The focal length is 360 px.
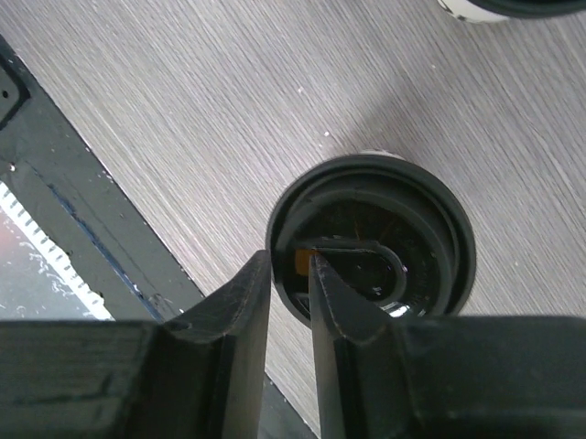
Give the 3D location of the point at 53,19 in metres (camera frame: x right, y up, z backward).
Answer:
(-0.183, 0.152, -0.270)

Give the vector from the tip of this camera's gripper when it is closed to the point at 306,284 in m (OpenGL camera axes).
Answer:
(0.008, -0.010, -0.001)

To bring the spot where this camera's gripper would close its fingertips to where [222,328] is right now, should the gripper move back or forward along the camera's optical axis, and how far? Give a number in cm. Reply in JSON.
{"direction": "back", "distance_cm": 7.7}

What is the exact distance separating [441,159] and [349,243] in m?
0.129

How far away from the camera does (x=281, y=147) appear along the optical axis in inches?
10.24

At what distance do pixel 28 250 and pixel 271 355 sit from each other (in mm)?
264

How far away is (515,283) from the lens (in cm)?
25.2

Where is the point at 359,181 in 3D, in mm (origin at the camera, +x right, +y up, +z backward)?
(26, 15, -143)

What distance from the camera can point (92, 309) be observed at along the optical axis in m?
0.361

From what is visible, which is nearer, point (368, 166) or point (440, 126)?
point (368, 166)

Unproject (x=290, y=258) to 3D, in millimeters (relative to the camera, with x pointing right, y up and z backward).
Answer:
(-2, -16, -149)

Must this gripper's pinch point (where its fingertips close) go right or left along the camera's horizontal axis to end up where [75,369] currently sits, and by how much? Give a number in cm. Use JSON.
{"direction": "left", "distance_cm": 1.7}

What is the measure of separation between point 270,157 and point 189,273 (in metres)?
0.132

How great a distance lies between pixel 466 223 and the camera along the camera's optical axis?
0.143 meters

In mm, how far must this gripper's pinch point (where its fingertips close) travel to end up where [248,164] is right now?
139

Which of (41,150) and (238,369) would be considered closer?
(238,369)

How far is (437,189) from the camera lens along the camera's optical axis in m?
0.143

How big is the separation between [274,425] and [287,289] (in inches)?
10.59

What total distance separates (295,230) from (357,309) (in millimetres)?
65

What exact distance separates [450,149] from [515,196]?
53 mm

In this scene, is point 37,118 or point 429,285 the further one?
point 37,118

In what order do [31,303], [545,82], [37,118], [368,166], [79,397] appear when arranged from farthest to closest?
[31,303], [37,118], [545,82], [368,166], [79,397]

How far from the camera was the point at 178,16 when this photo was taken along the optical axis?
0.247 meters

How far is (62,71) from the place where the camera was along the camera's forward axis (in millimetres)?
283

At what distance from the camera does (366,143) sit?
24.5cm

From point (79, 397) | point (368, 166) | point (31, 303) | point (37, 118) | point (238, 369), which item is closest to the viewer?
point (79, 397)

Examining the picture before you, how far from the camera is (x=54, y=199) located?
0.325 metres
